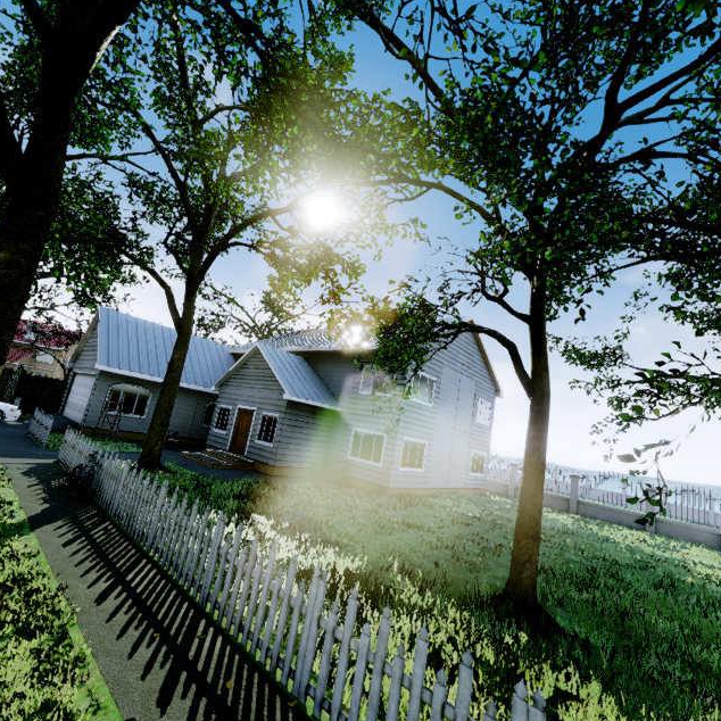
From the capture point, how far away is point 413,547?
843cm

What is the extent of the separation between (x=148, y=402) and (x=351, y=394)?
1083 cm

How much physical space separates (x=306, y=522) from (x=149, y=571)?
408 cm

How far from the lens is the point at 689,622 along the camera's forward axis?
6.76 m

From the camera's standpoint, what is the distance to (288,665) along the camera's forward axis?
3.62 metres

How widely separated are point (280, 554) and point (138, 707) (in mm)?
3601

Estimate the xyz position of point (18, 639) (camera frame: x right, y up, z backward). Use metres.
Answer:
(-3.38, -2.77, -3.59)

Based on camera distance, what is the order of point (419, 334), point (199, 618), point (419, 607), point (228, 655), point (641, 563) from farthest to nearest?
1. point (641, 563)
2. point (419, 334)
3. point (419, 607)
4. point (199, 618)
5. point (228, 655)

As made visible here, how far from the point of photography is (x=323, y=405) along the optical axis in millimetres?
16589

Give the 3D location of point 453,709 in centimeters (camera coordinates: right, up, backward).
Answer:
(67, -251, -260)

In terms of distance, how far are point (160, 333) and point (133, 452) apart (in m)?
8.81

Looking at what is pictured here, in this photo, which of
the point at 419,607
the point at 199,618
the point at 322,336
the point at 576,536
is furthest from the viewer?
the point at 322,336

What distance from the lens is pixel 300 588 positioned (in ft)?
12.4

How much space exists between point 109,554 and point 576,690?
667cm

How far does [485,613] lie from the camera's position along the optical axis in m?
5.55

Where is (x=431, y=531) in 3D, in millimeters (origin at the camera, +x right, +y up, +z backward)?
(1992, -4817, -10175)

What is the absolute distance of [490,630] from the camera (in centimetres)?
514

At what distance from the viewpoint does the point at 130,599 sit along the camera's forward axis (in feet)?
15.0

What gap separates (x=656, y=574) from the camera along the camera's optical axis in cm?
955

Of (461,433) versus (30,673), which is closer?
(30,673)

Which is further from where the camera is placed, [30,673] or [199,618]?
[199,618]

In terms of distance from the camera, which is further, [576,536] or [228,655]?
[576,536]

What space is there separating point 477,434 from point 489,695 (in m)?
18.4
